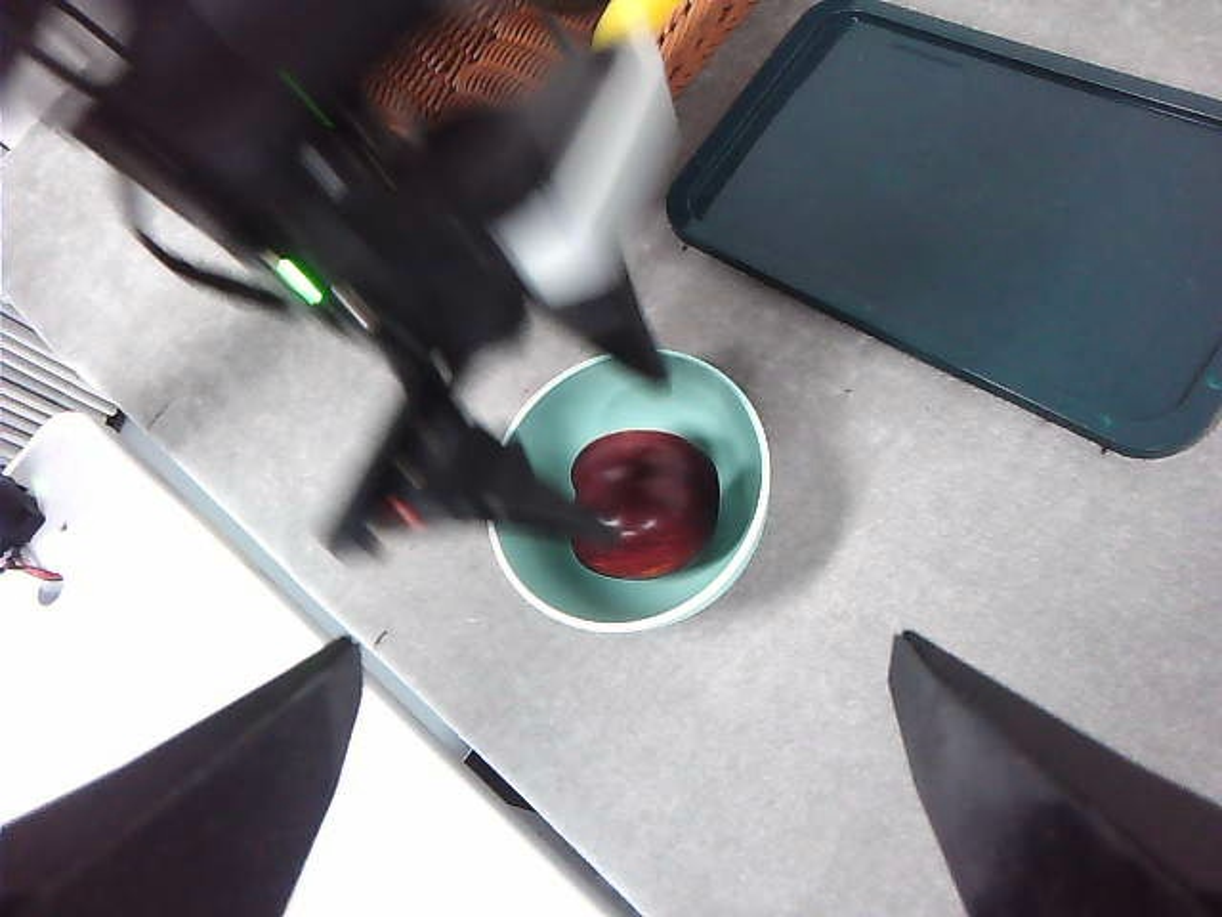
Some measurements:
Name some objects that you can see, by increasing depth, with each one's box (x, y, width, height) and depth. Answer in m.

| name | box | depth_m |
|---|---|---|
| dark red apple | [571, 430, 149, 149] | 0.341 |
| mint green bowl | [489, 352, 280, 280] | 0.378 |
| dark green tray | [668, 0, 554, 457] | 0.382 |

